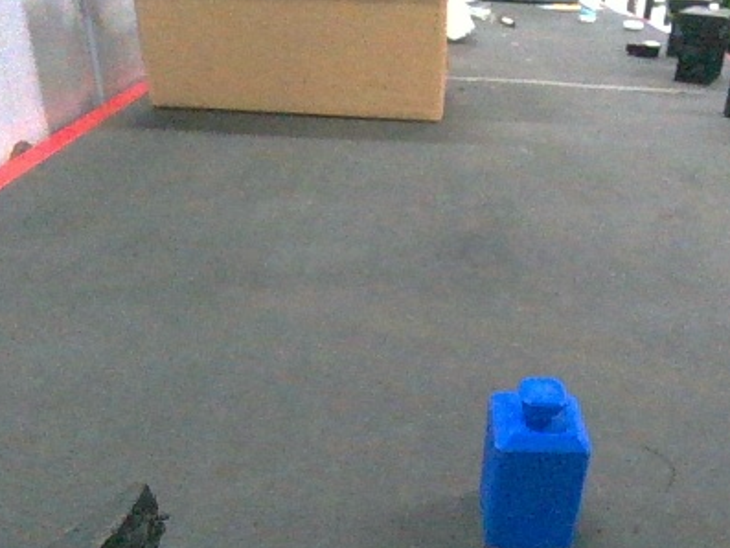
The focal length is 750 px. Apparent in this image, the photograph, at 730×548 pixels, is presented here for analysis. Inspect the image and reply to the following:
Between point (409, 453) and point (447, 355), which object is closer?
point (409, 453)

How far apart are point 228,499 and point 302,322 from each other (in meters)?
0.21

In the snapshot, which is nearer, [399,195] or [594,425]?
[594,425]

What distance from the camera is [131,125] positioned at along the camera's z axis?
3.636 ft

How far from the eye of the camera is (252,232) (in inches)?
29.99

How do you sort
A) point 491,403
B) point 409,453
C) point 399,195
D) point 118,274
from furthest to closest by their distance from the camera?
point 399,195, point 118,274, point 409,453, point 491,403

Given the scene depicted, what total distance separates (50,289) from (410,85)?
66.0 centimetres

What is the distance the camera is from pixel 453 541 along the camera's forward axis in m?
0.38

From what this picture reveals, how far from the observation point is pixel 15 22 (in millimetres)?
995

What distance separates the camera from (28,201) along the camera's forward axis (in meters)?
0.84

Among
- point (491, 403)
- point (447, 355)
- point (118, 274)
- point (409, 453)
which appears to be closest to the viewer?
point (491, 403)

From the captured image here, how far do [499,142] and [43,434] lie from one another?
0.78 m

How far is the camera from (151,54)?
3.800 feet

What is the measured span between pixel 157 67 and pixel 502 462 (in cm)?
98.4

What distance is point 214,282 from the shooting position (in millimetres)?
662

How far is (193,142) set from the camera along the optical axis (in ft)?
3.42

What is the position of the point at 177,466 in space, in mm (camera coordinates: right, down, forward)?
(-109, 113, 434)

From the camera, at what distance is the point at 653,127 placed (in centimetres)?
117.4

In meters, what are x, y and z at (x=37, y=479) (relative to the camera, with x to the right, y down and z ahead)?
(-0.185, 0.117, 0.426)

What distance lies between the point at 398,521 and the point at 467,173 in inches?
24.56

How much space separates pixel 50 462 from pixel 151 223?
38.4 centimetres

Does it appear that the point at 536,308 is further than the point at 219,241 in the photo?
No

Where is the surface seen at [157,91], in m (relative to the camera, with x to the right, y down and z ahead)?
(-0.310, -0.273, 1.185)
